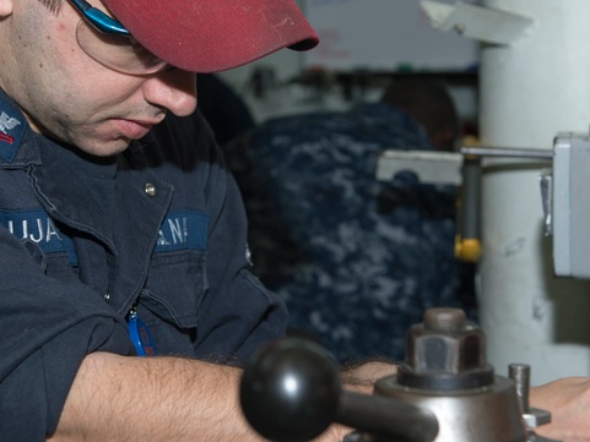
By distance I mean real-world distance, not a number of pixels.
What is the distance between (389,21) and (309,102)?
19.9 inches

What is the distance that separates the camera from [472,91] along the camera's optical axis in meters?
3.73

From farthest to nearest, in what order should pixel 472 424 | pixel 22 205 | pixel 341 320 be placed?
1. pixel 341 320
2. pixel 22 205
3. pixel 472 424

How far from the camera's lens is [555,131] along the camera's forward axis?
181cm

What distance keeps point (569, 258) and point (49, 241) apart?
0.61 metres

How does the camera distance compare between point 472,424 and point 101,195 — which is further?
point 101,195

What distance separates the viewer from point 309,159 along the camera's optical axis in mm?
2719

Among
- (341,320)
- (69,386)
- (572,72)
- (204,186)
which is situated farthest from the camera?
(341,320)

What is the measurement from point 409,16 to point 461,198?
1.77m

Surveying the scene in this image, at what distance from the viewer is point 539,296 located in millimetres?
1893

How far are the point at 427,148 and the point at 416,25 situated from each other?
0.90m

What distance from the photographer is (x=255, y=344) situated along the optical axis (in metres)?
1.46

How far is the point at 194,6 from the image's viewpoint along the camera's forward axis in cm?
108

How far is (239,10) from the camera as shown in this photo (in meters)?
1.10

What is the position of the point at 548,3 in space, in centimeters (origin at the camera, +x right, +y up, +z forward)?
(39, 34, 179)

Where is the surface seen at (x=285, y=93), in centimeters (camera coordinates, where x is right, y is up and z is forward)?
(-4, 46, 418)

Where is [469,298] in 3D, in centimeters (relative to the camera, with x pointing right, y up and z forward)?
(41, -18, 275)

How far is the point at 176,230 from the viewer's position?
1.39 metres

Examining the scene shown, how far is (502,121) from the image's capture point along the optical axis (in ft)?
6.20

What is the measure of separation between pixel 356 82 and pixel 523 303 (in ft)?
7.16

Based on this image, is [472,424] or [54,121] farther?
[54,121]

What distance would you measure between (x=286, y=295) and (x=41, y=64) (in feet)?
5.33

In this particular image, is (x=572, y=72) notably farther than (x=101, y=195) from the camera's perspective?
Yes
